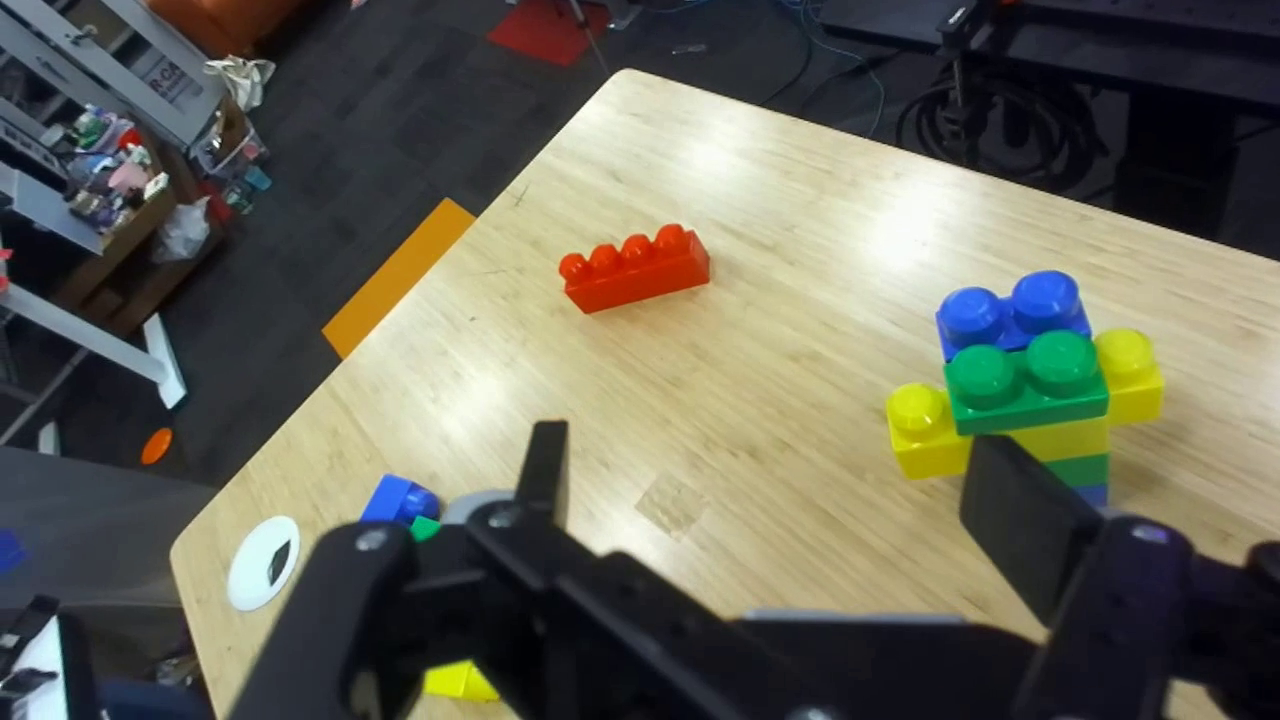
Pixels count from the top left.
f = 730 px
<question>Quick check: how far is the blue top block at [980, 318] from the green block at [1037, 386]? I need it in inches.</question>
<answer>Approximately 1.6 in</answer>
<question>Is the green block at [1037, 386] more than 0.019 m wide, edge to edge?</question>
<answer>Yes</answer>
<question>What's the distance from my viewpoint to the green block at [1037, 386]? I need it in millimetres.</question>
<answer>Approximately 324 mm</answer>
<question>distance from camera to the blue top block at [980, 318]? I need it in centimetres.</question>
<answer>Approximately 34.3 cm</answer>
